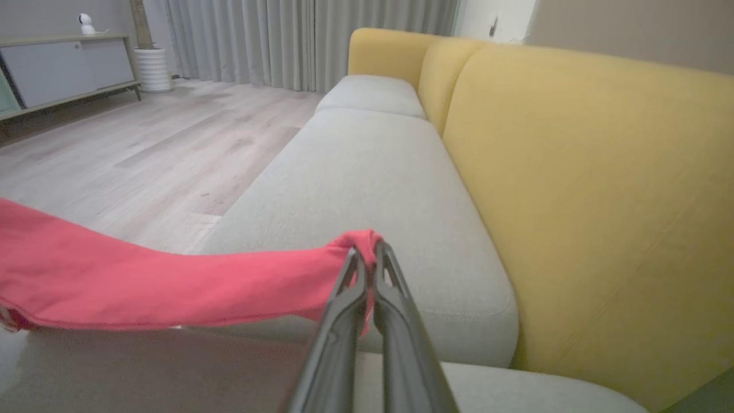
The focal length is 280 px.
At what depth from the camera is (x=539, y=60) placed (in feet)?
2.076

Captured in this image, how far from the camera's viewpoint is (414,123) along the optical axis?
46.26 inches

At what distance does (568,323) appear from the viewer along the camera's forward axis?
402 mm

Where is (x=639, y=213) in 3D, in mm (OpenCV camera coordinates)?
(311, -18, 310)

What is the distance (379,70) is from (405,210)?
2136mm

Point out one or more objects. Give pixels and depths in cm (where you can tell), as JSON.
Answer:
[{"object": "ribbed white pot", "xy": [153, 69], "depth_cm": 248.2}, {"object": "garment", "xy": [144, 281]}, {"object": "grey seat", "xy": [367, 172], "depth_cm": 69.4}]

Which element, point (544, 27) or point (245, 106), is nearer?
point (544, 27)

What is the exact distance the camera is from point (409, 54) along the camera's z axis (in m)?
2.202

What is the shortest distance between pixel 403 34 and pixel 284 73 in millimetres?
1559

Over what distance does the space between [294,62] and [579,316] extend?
351.9 centimetres

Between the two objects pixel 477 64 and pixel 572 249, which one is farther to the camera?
pixel 477 64

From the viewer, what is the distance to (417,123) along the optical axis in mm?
1182

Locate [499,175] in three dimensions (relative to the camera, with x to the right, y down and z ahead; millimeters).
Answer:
(309, -125, 658)

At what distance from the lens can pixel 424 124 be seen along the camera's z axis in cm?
118.5

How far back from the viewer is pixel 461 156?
0.969 m

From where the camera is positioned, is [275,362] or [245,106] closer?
[275,362]

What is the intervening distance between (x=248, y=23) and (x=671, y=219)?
3.751 m

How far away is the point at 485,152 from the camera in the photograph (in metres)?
0.758
